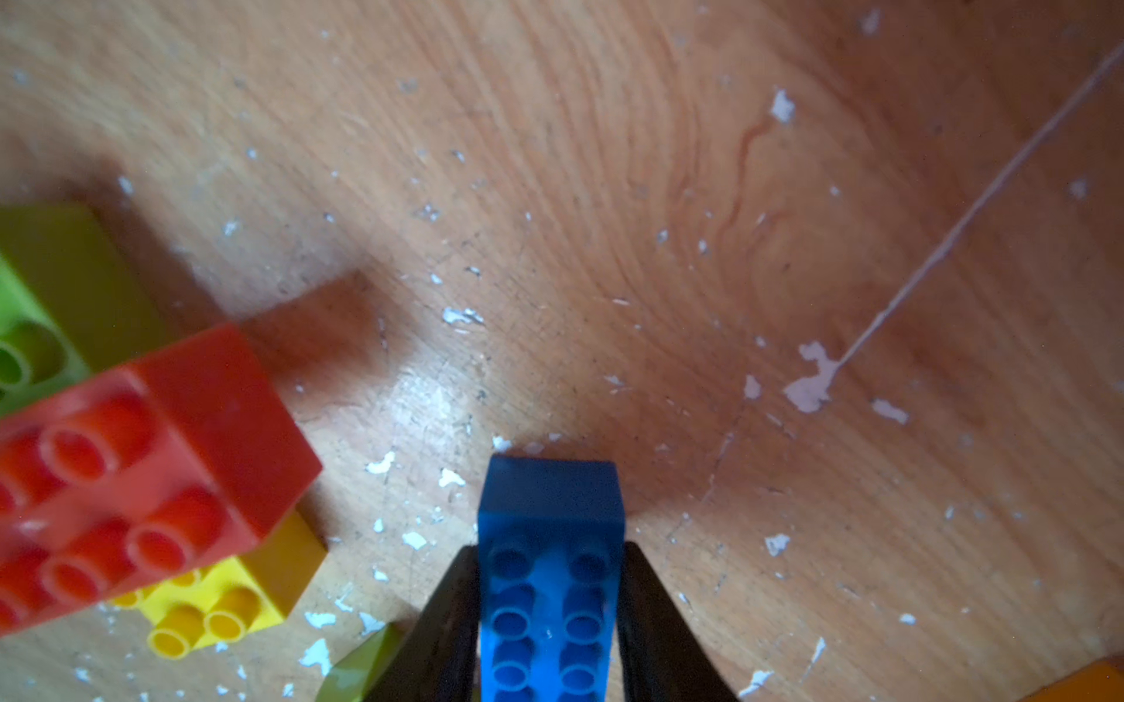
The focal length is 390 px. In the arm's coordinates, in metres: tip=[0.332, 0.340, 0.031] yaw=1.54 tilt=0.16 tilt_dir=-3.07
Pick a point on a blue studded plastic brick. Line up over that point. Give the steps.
Blue studded plastic brick: pixel (551, 510)
Going straight down, the gripper lands at: (553, 567)
Offset right in the picture ≈ -0.001 m
Offset up in the picture ≈ 0.019 m
Picture right, in the arm's axes = (cos(yaw), sin(yaw)) = (cos(1.54), sin(1.54)) = (0.031, 1.000)
Picture up, in the arm's axes = (-sin(yaw), cos(yaw)) = (-1.000, 0.031)
Move = offset right * picture right + offset up * picture up = -0.001 * (0.031, 1.000) + 0.019 * (-1.000, 0.031) = (-0.019, 0.000) m
Target = tip + move = (0.332, 0.340) + (-0.019, 0.000) = (0.313, 0.340) m
Length of the move = sqrt((-0.019)^2 + 0.000^2) = 0.019 m
Lined up to begin with (within 0.02 m)? 0.019 < 0.02, so yes
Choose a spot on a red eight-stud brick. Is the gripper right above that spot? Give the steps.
Red eight-stud brick: pixel (153, 463)
Going straight down, the gripper lands at: (553, 567)
Offset right in the picture ≈ -0.059 m
Offset up in the picture ≈ 0.042 m
Picture right, in the arm's axes = (cos(yaw), sin(yaw)) = (cos(1.54), sin(1.54)) = (0.031, 1.000)
Picture up, in the arm's axes = (-sin(yaw), cos(yaw)) = (-1.000, 0.031)
Move = offset right * picture right + offset up * picture up = -0.059 * (0.031, 1.000) + 0.042 * (-1.000, 0.031) = (-0.044, -0.058) m
Target = tip + move = (0.332, 0.340) + (-0.044, -0.058) = (0.288, 0.282) m
Length of the move = sqrt((-0.044)^2 + (-0.058)^2) = 0.073 m
Lined up (within 0.02 m)? 0.073 >= 0.02, so no
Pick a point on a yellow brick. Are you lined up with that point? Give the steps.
Yellow brick: pixel (232, 595)
Going straight down, the gripper lands at: (553, 567)
Offset right in the picture ≈ -0.075 m
Offset up in the picture ≈ -0.004 m
Picture right, in the arm's axes = (cos(yaw), sin(yaw)) = (cos(1.54), sin(1.54)) = (0.031, 1.000)
Picture up, in the arm's axes = (-sin(yaw), cos(yaw)) = (-1.000, 0.031)
Move = offset right * picture right + offset up * picture up = -0.075 * (0.031, 1.000) + (-0.004) * (-1.000, 0.031) = (0.002, -0.075) m
Target = tip + move = (0.332, 0.340) + (0.002, -0.075) = (0.334, 0.265) m
Length of the move = sqrt(0.002^2 + (-0.075)^2) = 0.075 m
Lined up (within 0.02 m)? 0.075 >= 0.02, so no
